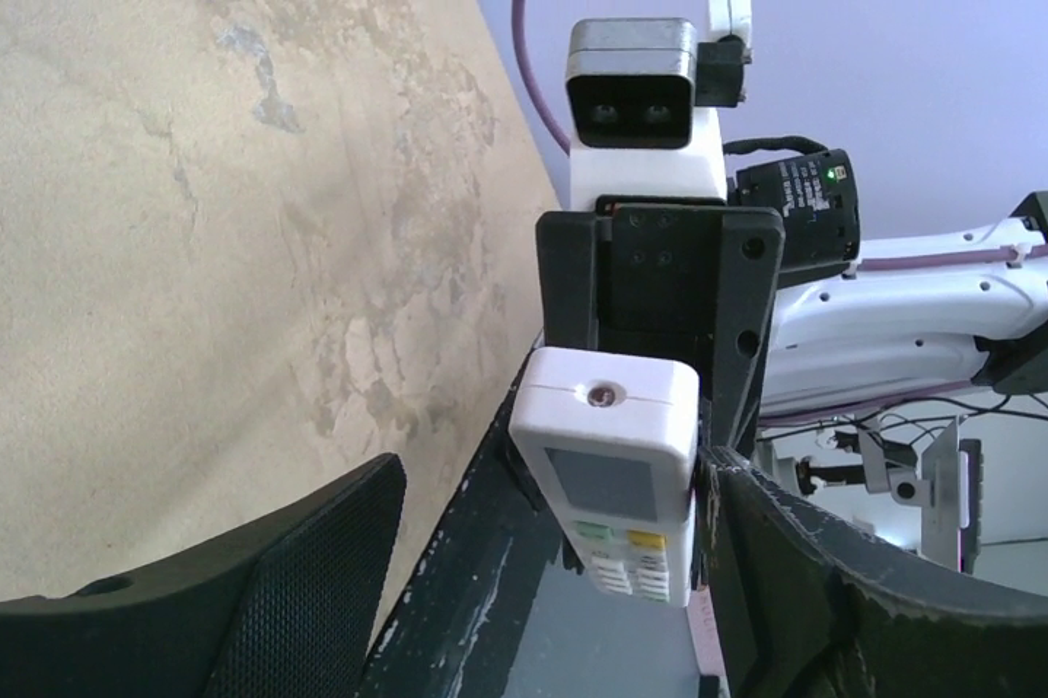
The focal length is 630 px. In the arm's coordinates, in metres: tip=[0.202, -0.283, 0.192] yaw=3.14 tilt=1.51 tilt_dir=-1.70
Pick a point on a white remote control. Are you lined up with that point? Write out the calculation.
White remote control: pixel (604, 429)
Going straight down, the gripper lands at: (94, 555)
Gap right in the picture ≈ -0.021 m (measured in the arm's xy plane; from this camera angle, the point appears right of the landing spot)
Gap up in the picture ≈ -0.007 m (measured in the arm's xy plane; from this camera angle, the point appears above the landing spot)
Picture right, in the arm's axes = (cos(yaw), sin(yaw)) = (cos(3.14), sin(3.14)) = (-1.000, 0.002)
Picture up, in the arm's axes = (-sin(yaw), cos(yaw)) = (-0.002, -1.000)
Move = gap right × picture right + gap up × picture up = -0.021 × (-1.000, 0.002) + (-0.007) × (-0.002, -1.000) = (0.021, 0.007) m
Target = tip + move = (0.202, -0.283) + (0.021, 0.007) = (0.223, -0.276) m
Length of the move = √(0.021² + 0.007²) = 0.022 m
Lined up (within 0.02 m)? 0.022 ≥ 0.02, so no
